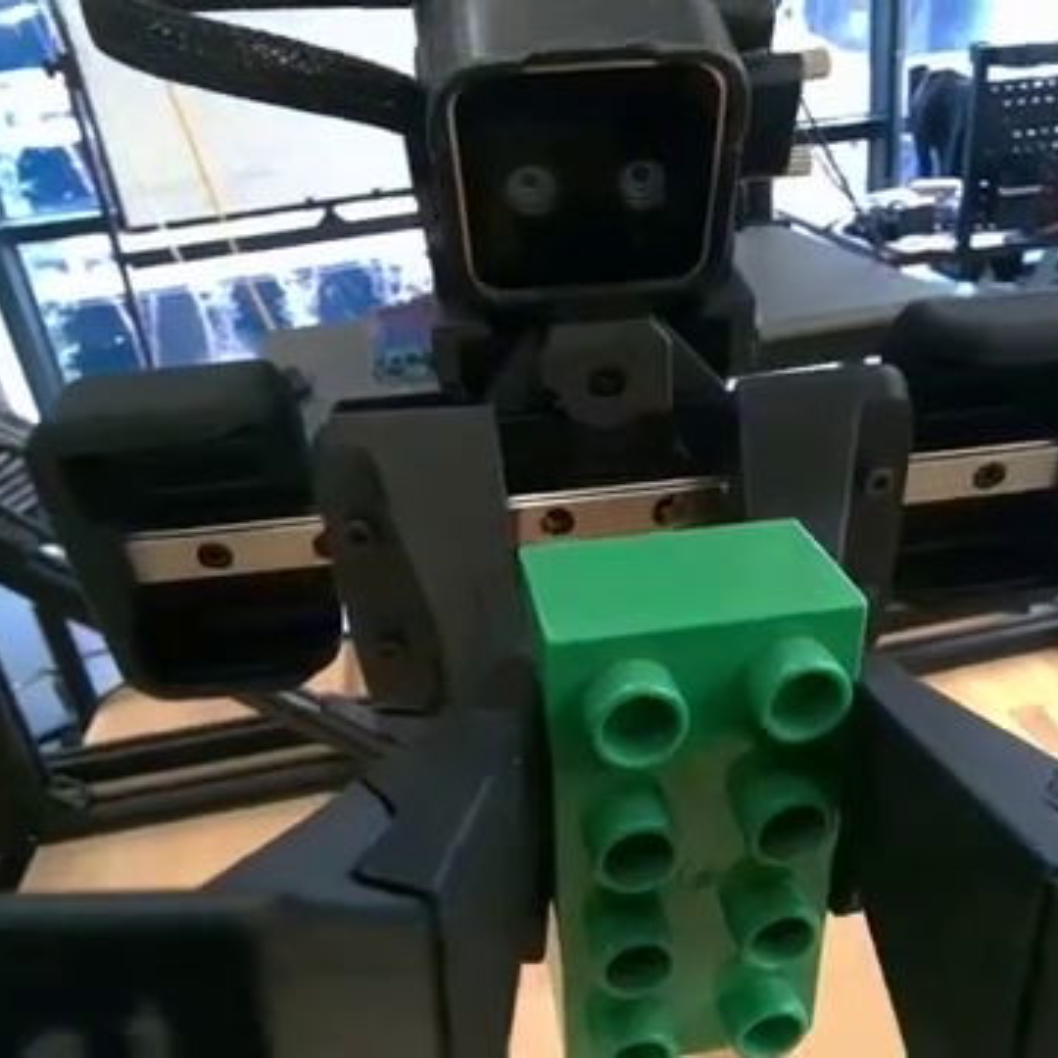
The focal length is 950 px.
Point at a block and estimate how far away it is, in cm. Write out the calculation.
Position in the image: (700, 627)
Endpoints: (552, 808), (836, 783)
Span in the image = √((836 - 552)² + (808 - 783)²) = 285 px
Physical span ≈ 2.9 cm
Distance = focal length · physical span / span in the image = 950 · 2.9 / 285 = 9.7 cm
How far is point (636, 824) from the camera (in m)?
0.09
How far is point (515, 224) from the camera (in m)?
0.15
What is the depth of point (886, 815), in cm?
8.7
